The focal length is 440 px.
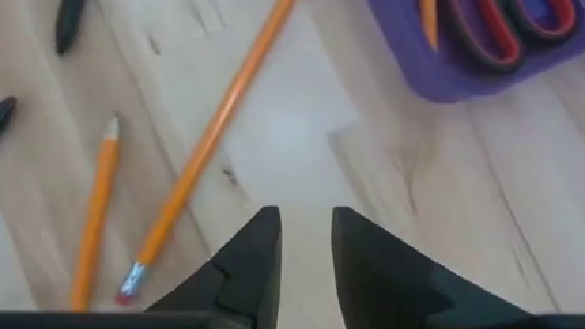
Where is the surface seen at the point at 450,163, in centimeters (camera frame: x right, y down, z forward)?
(8.1, -0.1, 23.4)

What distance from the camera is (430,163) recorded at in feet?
0.762

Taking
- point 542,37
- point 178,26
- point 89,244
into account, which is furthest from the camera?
point 542,37

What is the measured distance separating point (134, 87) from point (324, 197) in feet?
0.352

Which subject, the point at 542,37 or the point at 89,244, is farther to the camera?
the point at 542,37

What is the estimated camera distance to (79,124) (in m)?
0.203

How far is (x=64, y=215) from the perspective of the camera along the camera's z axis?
19.7 centimetres

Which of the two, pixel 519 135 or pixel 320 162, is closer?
pixel 320 162

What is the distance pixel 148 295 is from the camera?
200mm

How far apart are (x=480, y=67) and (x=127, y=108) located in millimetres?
181

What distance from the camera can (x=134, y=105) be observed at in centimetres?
20.9

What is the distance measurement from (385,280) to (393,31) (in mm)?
175

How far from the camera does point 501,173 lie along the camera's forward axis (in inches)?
9.40

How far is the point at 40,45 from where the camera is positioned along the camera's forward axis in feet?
0.670

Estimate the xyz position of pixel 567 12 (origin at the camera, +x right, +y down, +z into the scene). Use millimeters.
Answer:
(149, -82, 245)

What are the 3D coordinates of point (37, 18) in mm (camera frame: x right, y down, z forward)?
(-125, -71, 205)

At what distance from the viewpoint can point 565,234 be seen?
9.45 inches

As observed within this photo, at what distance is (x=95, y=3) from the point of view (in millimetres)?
212

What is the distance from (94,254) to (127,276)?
0.059 ft

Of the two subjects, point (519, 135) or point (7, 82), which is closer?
point (7, 82)

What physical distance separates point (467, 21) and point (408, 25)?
54 millimetres

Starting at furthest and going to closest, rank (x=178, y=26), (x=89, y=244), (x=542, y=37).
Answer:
(x=542, y=37) → (x=178, y=26) → (x=89, y=244)

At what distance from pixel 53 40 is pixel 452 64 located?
20.2 cm
